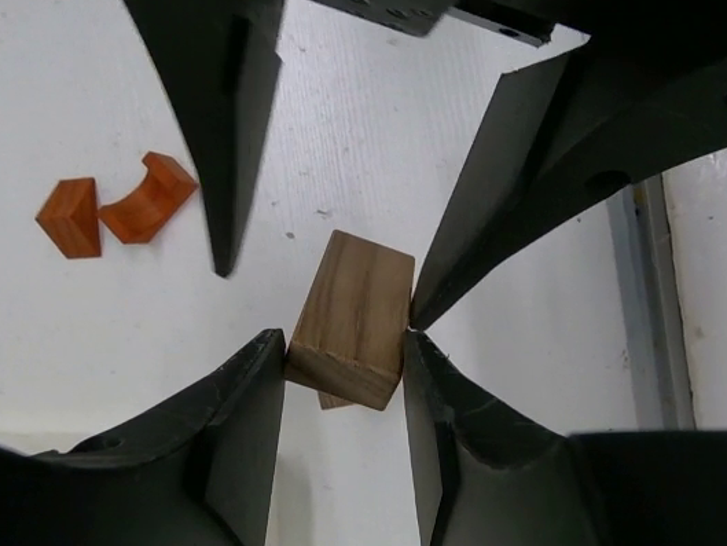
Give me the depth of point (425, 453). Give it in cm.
Around 9.8 cm.
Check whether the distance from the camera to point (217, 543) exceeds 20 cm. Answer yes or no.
no
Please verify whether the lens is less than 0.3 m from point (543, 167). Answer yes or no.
yes
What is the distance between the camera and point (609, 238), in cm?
That's 34.0 cm.
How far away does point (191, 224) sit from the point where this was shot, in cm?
It's about 38.4 cm away.
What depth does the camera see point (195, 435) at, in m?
The depth is 0.079 m.
